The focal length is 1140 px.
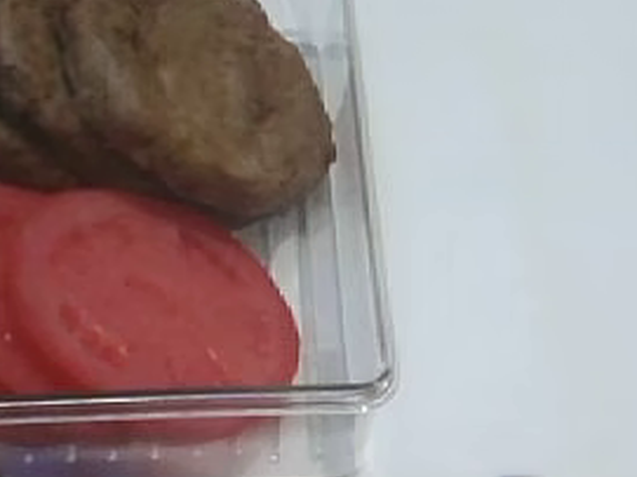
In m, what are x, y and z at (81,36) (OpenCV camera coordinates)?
(-0.067, -0.056, 0.323)

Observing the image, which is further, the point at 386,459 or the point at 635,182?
the point at 635,182

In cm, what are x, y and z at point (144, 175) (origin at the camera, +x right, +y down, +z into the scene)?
(-4.9, -1.8, 32.2)

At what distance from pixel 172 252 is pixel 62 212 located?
3.2 centimetres

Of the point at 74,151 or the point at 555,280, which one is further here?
the point at 555,280

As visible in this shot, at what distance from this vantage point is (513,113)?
0.392 m

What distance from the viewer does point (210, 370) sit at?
29.3 cm

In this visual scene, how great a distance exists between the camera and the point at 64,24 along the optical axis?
1.078ft

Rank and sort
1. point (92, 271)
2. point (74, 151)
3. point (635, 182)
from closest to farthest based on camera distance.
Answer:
point (92, 271), point (74, 151), point (635, 182)

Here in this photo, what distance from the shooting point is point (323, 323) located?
0.331 meters

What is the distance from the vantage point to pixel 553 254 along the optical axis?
352 millimetres

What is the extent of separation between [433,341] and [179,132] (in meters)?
0.093

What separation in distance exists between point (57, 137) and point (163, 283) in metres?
0.052

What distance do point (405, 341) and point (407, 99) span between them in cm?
10.0

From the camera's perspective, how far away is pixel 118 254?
306mm

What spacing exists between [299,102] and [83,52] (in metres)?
0.072

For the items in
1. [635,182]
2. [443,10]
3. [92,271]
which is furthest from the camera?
[443,10]

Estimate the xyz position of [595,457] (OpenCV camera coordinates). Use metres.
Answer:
(0.074, 0.058, 0.307)

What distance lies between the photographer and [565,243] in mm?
356

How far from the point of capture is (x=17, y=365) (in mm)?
268

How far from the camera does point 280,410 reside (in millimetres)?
262

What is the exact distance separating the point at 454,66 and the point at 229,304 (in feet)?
0.458

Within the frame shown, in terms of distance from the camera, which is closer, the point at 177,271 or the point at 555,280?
the point at 177,271
